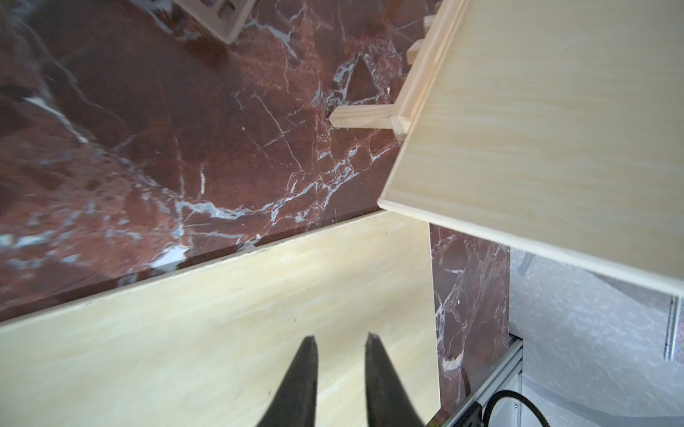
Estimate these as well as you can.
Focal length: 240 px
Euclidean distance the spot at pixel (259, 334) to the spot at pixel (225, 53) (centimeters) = 20.0
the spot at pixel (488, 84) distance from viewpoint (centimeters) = 15.2
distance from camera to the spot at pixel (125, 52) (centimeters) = 14.2
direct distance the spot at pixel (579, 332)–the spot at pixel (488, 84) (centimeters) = 59.0
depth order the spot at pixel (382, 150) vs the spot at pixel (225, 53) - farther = spot at pixel (382, 150)
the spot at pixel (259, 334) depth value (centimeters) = 19.2
